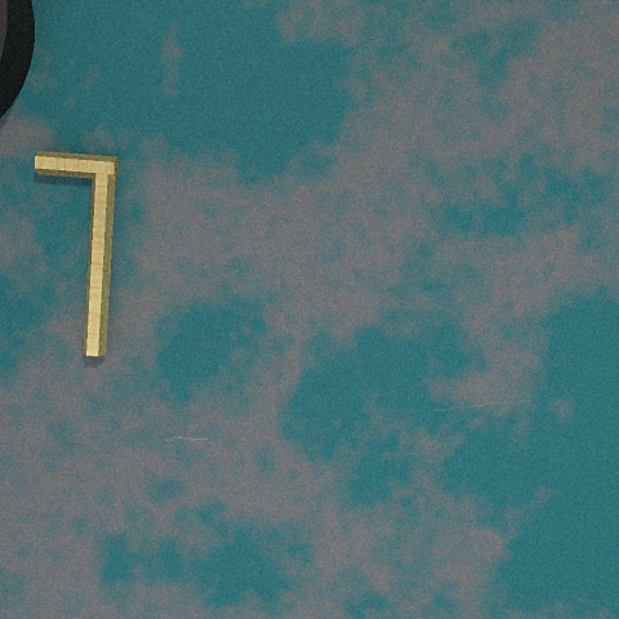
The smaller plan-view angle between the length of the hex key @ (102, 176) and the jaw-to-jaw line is 86 deg.
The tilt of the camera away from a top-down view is 7 deg.
